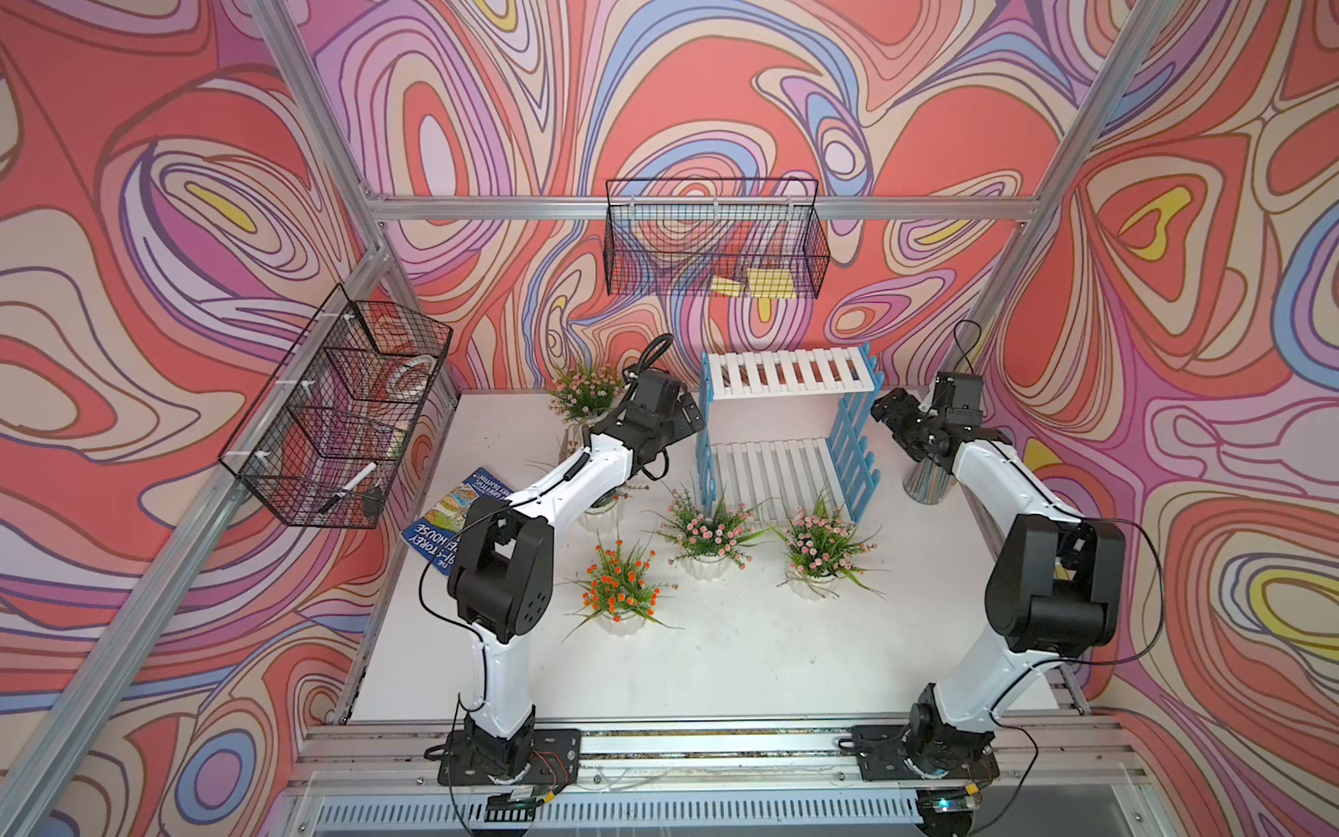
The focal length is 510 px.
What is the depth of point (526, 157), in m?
0.873
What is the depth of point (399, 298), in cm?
102.7
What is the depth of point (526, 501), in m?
0.540
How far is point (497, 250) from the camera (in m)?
0.993
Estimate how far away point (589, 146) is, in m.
0.863
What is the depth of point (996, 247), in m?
1.000
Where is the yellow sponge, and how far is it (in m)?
(760, 287), 0.850 m
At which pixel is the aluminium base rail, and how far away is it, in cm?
(1093, 775), 73.0 cm
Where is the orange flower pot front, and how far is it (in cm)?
(614, 595), 75.0 cm
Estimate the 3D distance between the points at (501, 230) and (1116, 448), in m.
1.092
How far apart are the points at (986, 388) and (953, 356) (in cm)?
12.1
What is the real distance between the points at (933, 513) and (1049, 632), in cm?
55.8
